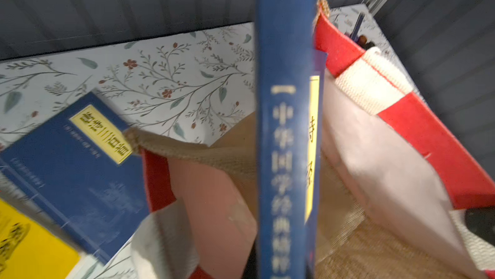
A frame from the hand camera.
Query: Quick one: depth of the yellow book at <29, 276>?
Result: 22.7 centimetres
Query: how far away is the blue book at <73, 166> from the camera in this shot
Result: 27.9 centimetres
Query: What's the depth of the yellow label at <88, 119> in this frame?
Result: 30.1 centimetres
